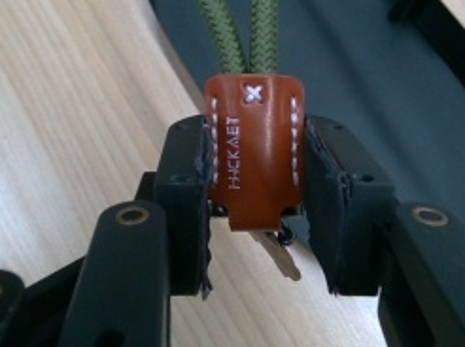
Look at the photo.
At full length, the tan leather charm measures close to 3.2 cm.
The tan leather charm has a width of 1.9 cm.
